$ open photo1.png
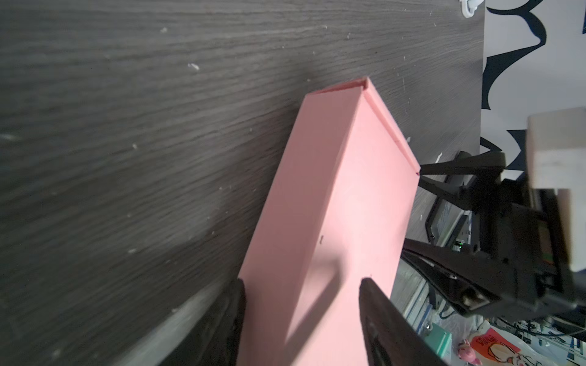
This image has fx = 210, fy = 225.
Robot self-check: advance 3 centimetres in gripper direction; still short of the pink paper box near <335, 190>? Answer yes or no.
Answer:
No
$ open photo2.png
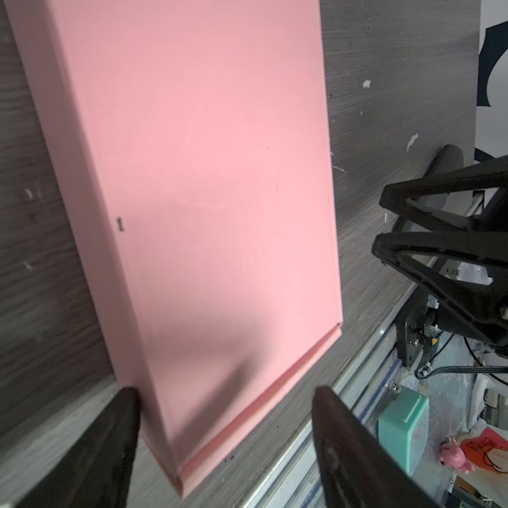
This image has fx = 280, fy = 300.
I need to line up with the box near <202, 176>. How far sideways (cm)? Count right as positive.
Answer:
-0.5
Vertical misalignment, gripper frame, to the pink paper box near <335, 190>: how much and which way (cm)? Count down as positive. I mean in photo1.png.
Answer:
-4.0
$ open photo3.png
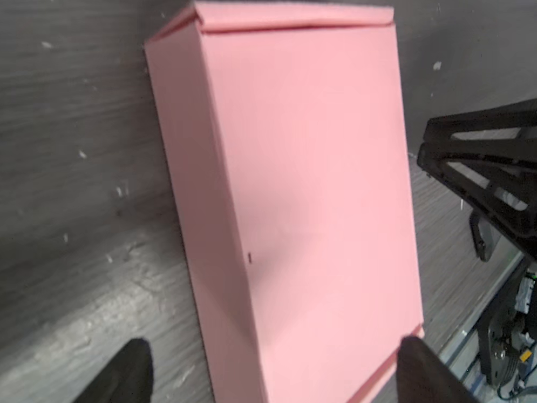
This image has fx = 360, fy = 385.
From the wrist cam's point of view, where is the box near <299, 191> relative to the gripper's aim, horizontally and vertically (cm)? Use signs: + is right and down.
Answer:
(+1.2, -1.9)
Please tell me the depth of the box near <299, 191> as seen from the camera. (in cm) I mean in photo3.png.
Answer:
12.8
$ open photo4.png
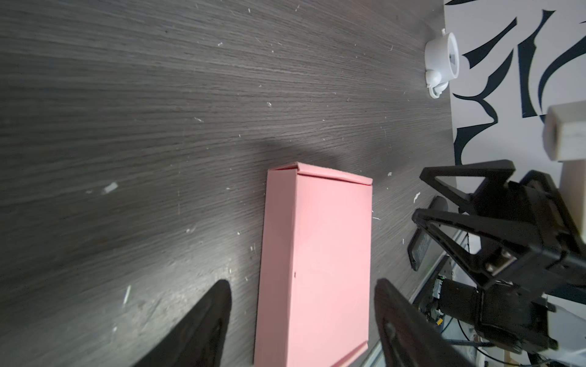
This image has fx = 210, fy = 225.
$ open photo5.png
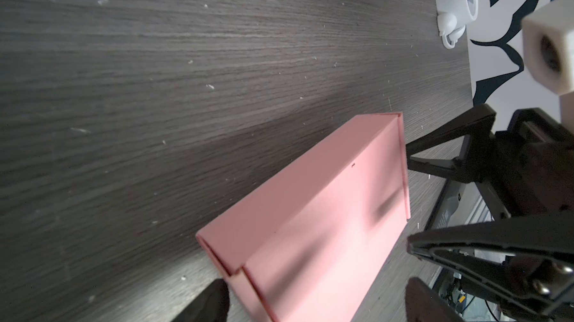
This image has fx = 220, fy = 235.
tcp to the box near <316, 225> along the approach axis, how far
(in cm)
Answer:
2.7
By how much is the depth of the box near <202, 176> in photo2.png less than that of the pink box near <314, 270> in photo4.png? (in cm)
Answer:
6.7
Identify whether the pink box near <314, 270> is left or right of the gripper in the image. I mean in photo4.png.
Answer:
right
